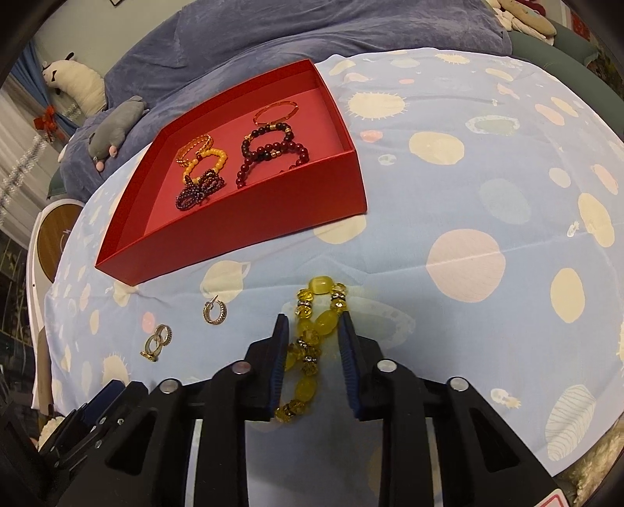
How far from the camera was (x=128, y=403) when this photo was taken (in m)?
0.104

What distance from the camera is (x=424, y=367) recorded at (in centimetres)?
10.1

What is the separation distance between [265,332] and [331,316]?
0.042 m

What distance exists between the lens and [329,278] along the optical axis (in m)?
0.137

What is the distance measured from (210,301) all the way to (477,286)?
0.552 ft

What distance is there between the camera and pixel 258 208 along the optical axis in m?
0.134

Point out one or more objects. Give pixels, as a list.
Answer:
- orange bead bracelet (204, 162)
- yellow beaded bracelet (311, 351)

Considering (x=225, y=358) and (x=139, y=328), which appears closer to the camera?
(x=225, y=358)

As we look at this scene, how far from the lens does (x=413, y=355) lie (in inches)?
4.18

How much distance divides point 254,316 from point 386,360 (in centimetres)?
8.9

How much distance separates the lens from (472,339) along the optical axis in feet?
0.323

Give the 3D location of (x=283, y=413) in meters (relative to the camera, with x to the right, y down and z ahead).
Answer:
(-0.016, 0.080, 0.110)

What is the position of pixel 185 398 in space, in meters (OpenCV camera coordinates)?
(-0.043, 0.046, 0.063)

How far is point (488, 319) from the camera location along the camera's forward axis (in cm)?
10.0

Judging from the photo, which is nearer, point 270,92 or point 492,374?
point 492,374

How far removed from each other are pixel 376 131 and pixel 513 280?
16.2cm

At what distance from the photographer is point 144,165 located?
0.238 metres
